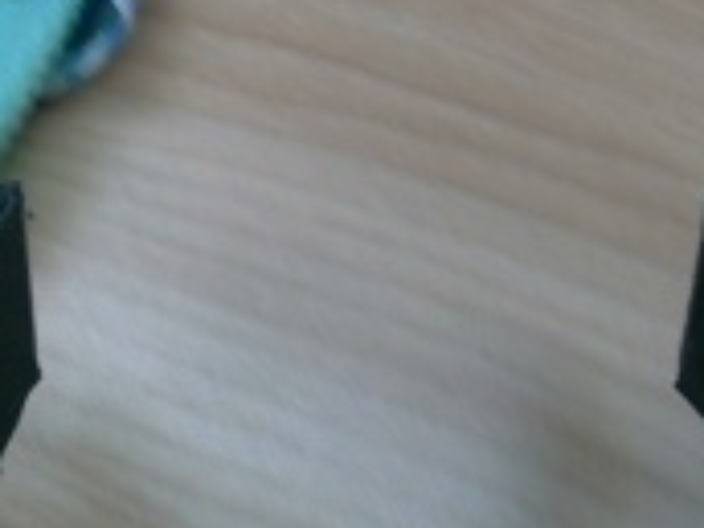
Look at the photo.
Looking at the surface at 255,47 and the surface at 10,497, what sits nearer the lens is the surface at 10,497.
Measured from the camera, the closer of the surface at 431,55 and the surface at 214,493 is the surface at 214,493.
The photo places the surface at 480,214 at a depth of 138 mm.
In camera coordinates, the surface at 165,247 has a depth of 133 mm.
